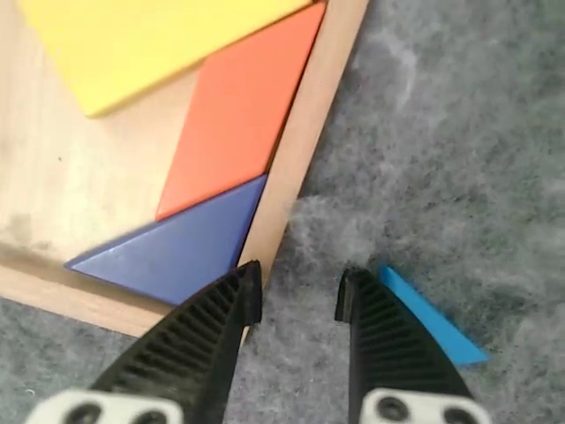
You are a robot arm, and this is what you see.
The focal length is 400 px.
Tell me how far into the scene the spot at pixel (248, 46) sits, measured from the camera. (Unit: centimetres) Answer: Estimated at 10.7 centimetres.
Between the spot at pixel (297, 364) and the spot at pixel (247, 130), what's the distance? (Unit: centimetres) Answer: 8.2 centimetres or so.
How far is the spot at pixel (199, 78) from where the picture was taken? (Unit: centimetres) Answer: Around 10.8 centimetres.
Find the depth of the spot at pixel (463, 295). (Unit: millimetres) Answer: About 134 millimetres from the camera.
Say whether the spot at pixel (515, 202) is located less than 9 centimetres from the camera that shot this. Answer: no
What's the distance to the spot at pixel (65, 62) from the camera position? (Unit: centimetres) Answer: I'd say 10.7 centimetres.
